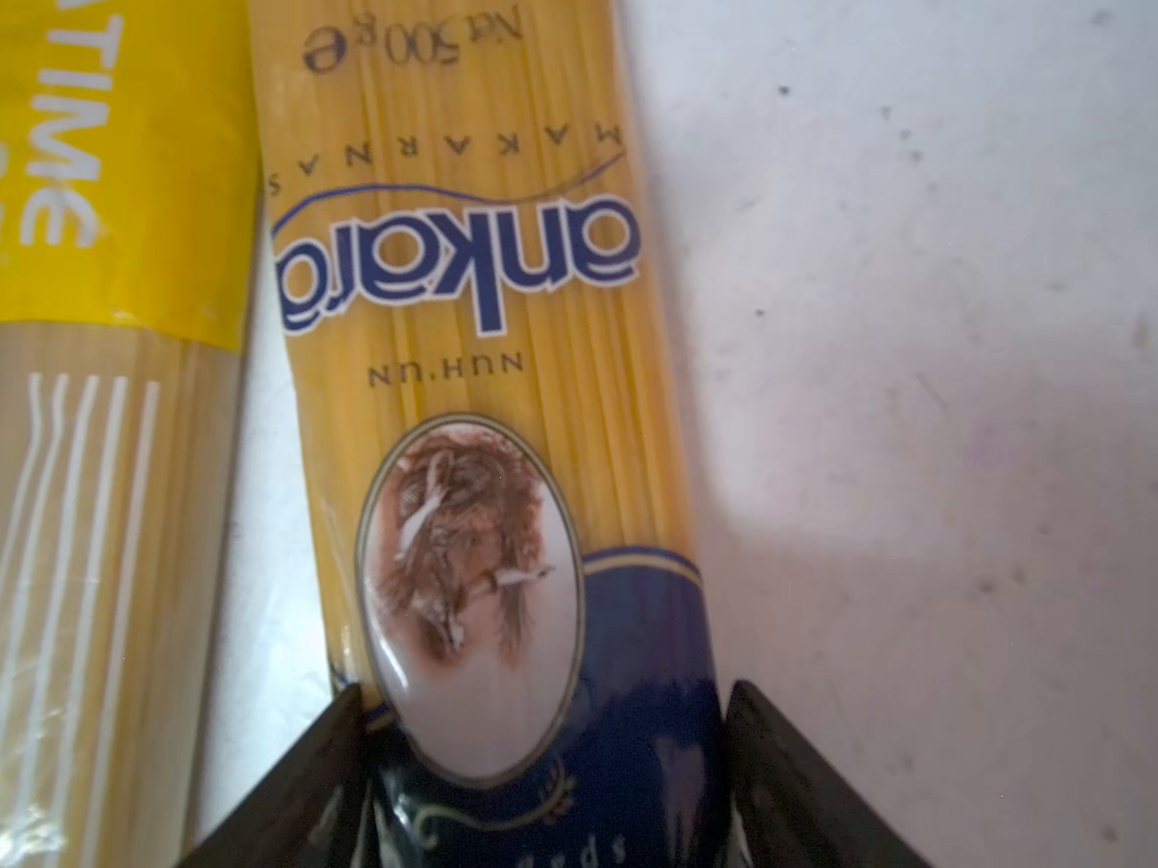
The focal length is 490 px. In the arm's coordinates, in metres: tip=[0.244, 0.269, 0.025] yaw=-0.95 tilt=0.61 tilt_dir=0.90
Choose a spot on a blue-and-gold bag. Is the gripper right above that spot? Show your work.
Blue-and-gold bag: at (475, 301)
Going straight down, the gripper lands at: (535, 709)
Offset right in the picture ≈ -0.008 m
Offset up in the picture ≈ 0.072 m
Picture right, in the arm's axes = (cos(yaw), sin(yaw)) = (cos(-0.95), sin(-0.95)) = (0.582, -0.813)
Picture up, in the arm's axes = (-sin(yaw), cos(yaw)) = (0.813, 0.582)
Move = offset right × picture right + offset up × picture up = -0.008 × (0.582, -0.813) + 0.072 × (0.813, 0.582) = (0.054, 0.048) m
New position = tip + move = (0.244, 0.269) + (0.054, 0.048) = (0.298, 0.317) m
Distance to move = √(0.054² + 0.048²) = 0.072 m
Lined up (within 0.02 m)? 0.072 ≥ 0.02, so no
